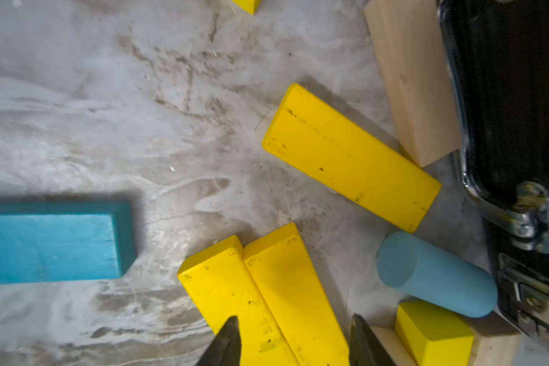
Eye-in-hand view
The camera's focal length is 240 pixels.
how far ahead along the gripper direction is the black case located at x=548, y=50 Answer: It's 34 millimeters.
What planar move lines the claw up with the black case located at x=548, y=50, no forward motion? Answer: 87 millimeters right and 91 millimeters up should do it.
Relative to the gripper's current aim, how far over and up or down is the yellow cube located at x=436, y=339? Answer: Roughly 77 millimeters right and 40 millimeters down.
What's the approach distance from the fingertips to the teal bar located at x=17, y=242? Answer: That'd be 15 millimeters.
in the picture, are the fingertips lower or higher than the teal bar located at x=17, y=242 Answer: In the picture, the fingertips appear lower than the teal bar located at x=17, y=242.
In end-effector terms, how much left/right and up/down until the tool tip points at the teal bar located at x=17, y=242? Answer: 112 millimeters left and 27 millimeters up.
